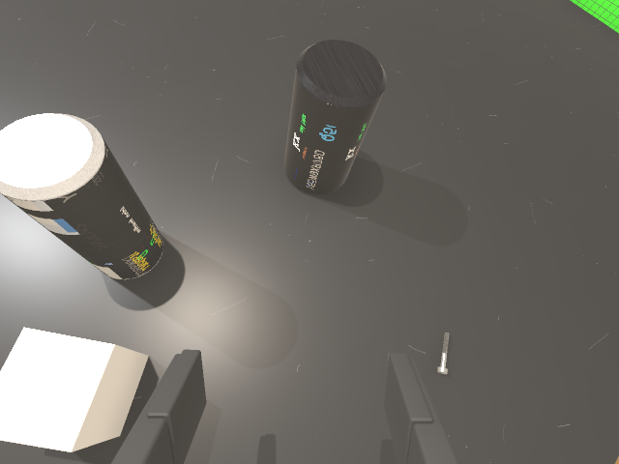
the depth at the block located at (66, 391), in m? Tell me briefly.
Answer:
The block located at (66, 391) sits 0.179 m from the camera.
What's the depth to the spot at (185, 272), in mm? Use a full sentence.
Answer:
Along the camera's viewing axis, the spot at (185, 272) is 284 mm out.
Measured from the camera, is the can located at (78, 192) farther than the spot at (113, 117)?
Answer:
No
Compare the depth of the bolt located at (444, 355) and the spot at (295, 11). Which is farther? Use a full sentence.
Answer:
Of the bolt located at (444, 355) and the spot at (295, 11), the more remote from the camera is the spot at (295, 11).
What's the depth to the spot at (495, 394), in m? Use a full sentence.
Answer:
From the lens, the spot at (495, 394) is about 0.278 m away.
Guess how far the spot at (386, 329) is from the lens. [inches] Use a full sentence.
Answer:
Measured from the camera, the spot at (386, 329) is 11.3 in away.
